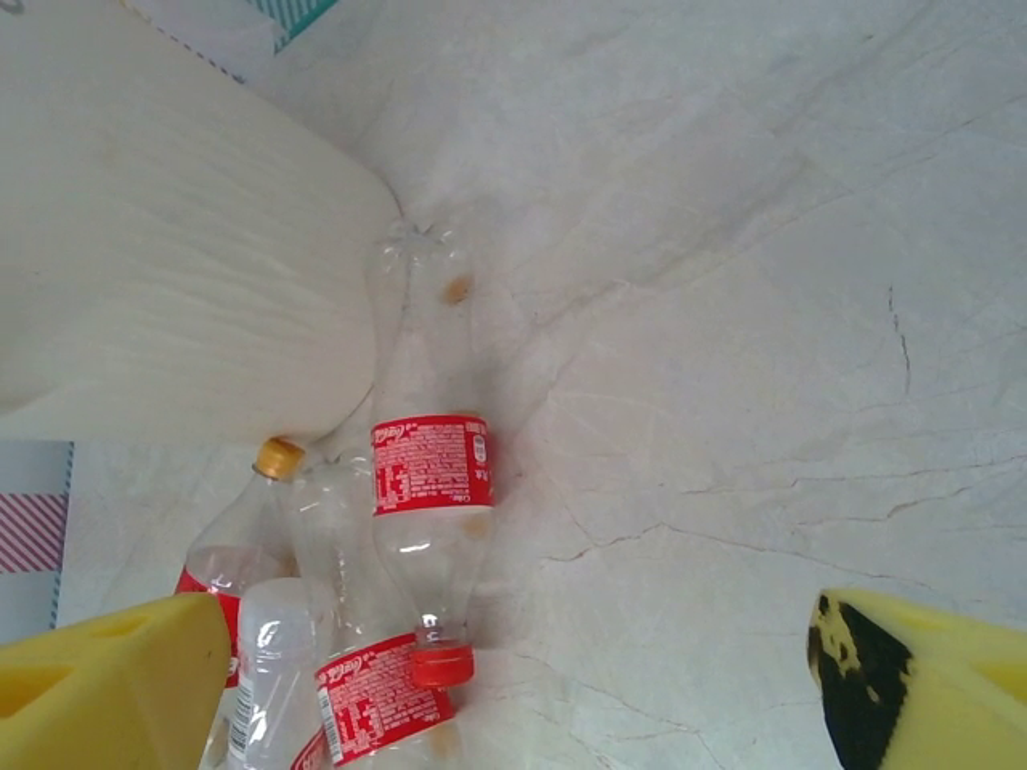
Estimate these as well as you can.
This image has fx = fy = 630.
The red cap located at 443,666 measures 1.8 centimetres across.
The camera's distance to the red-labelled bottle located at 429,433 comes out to 31.0 centimetres.
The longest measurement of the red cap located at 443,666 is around 2.9 centimetres.
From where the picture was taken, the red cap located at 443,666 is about 29.7 centimetres away.
